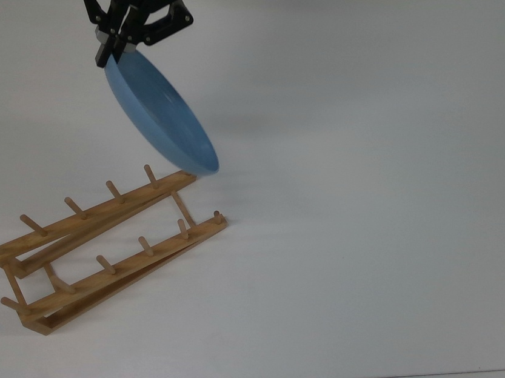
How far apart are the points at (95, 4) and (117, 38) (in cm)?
5.0
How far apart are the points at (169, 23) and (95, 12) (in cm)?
7.5
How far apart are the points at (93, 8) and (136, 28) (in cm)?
4.7
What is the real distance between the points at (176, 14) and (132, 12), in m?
0.045
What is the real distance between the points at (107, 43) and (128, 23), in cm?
3.4
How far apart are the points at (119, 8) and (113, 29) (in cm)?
2.4
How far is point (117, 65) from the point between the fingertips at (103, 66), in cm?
1.6
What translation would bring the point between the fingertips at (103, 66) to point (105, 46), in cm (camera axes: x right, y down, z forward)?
0.8, -1.8, -1.8
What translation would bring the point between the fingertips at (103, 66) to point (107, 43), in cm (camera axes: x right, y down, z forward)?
1.1, -2.0, -2.1
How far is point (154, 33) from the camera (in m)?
0.576
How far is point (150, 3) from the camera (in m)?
0.553
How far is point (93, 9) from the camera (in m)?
0.541
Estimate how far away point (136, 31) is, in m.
0.568
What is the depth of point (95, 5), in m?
0.539
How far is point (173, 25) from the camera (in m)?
0.578
